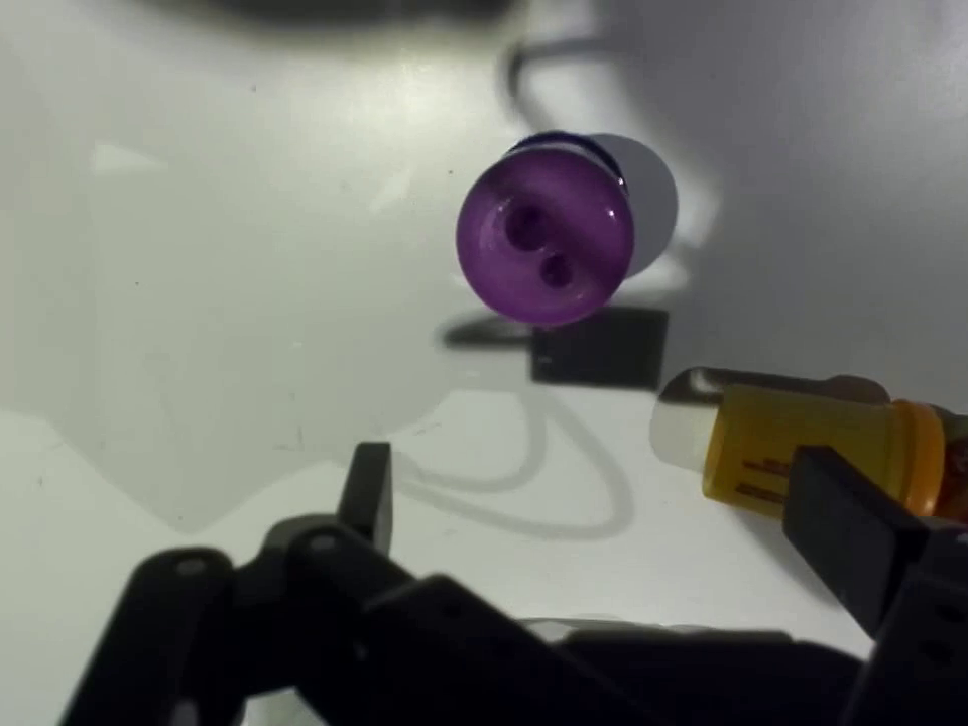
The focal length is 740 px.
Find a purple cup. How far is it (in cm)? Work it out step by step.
Position in the image: (546, 220)
Opposite edges: (477, 295), (620, 173)
Size in pixels = sqrt((620 - 477)^2 + (295 - 173)^2) = 188 px
Actual size: about 4.6 cm
Depth = focal length * actual size / size in pixels = 740 * 4.6 / 188 = 18.1 cm
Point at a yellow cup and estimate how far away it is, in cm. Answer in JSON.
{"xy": [886, 437], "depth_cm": 20.8}
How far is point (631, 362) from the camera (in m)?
0.253
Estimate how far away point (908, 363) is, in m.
0.236
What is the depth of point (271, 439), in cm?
29.3
